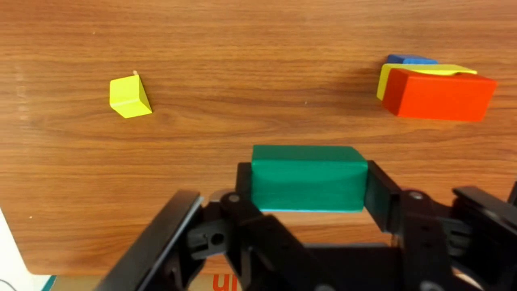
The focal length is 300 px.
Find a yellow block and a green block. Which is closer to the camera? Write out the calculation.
Yellow block: pixel (128, 97), depth ≈ 27.3 cm
Green block: pixel (307, 178), depth ≈ 15.2 cm
Depths: 15.2 < 27.3
Answer: green block
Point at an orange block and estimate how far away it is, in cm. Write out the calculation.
Position in the image: (422, 95)
Opposite edges: (437, 118), (440, 75)
Size in the image = √((440 − 437)² + (118 − 75)²) = 43 px
Actual size ≈ 3.0 cm
Distance from the camera = focal length × actual size ÷ size in the image = 300 × 3.0 ÷ 43 = 20.9 cm
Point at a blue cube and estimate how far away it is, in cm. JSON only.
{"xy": [396, 59], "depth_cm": 26.4}
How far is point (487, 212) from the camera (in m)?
0.109
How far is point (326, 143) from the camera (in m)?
0.312
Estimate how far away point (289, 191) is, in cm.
15.4
